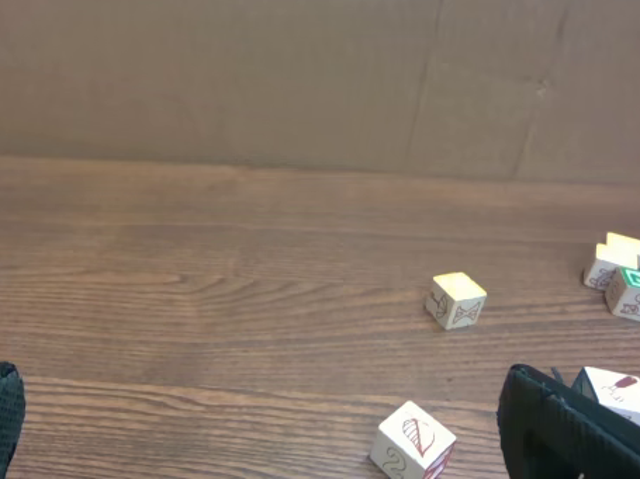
Counting only the direction the gripper points, the green-edged block is ahead of the jaw tips by 23.9 centimetres.
The side of the gripper that the green-edged block is on is the right.
The remaining forward travel before the fingers are even with the cream wooden hammer cube located at <455, 302> is 21.0 centimetres.
